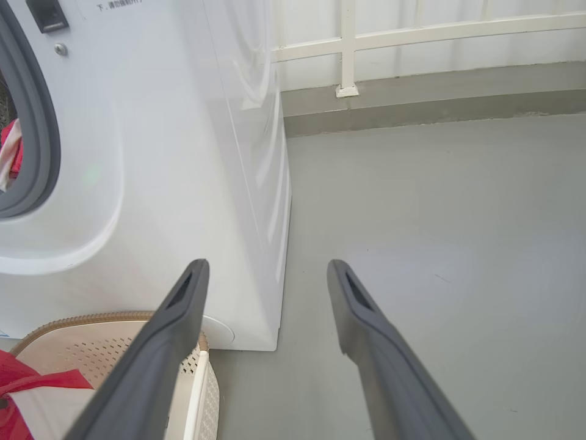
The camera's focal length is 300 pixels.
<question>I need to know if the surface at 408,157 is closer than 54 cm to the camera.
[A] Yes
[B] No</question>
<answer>[B]</answer>
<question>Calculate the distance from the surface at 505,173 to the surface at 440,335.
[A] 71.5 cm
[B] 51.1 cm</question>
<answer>[B]</answer>
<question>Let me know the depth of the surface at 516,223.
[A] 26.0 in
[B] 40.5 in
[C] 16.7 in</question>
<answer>[A]</answer>
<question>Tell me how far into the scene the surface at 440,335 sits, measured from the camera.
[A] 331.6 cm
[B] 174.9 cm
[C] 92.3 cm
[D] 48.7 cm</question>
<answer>[D]</answer>
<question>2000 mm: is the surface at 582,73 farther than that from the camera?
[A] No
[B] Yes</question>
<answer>[A]</answer>
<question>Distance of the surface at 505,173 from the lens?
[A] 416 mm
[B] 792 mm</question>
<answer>[B]</answer>
